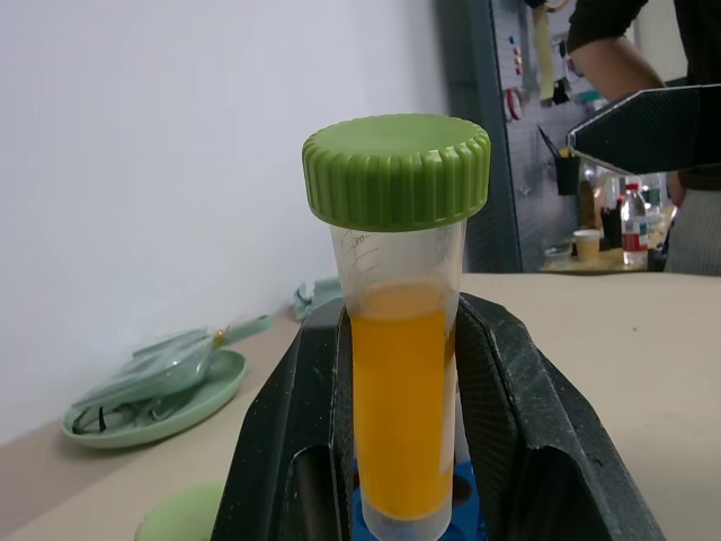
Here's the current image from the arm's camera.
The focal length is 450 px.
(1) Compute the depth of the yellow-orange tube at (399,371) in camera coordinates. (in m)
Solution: 0.091 meters or so.
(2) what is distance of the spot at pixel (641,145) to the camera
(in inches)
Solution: 6.3 inches, roughly.
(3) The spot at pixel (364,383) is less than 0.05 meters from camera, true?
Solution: No.
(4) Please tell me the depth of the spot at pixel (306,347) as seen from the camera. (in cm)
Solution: Looks like 7.8 centimeters.
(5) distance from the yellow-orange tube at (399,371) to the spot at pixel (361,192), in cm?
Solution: roughly 4.0 centimeters
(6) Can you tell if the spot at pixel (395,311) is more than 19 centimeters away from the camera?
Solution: No.
